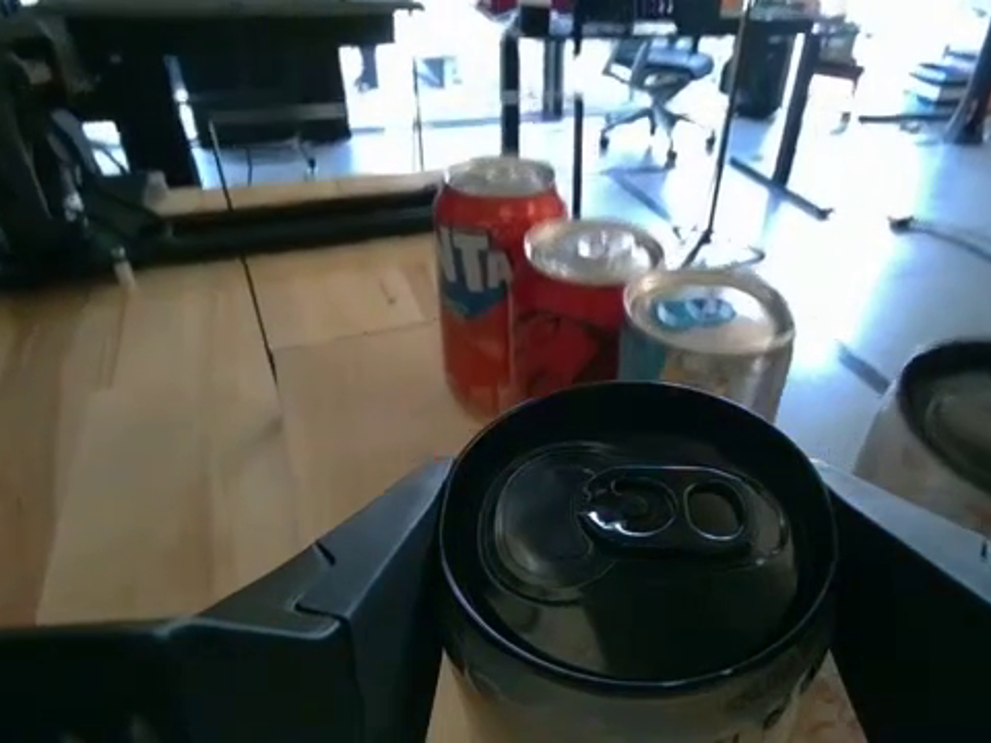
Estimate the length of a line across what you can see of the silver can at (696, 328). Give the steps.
Real size ≈ 4.8 cm
Endpoints: (626, 309), (792, 355)
Size in the image = √((792 − 626)² + (355 − 309)²) = 172 px
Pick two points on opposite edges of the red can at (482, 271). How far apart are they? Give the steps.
Real size ≈ 12.4 cm
Endpoints: (450, 388), (513, 160)
Size in the image = √((513 − 450)² + (388 − 160)²) = 237 px
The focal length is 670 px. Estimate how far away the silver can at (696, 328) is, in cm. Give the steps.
Distance = focal length × real size ÷ size in the image = 670 × 4.8 ÷ 172 = 18.7 cm
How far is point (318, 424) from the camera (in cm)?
35.1
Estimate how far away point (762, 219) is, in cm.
298.1
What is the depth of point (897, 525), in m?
0.08
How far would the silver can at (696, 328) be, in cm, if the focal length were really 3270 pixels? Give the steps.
Distance = focal length × real size ÷ size in the image = 3270 × 4.8 ÷ 172 = 91.3 cm
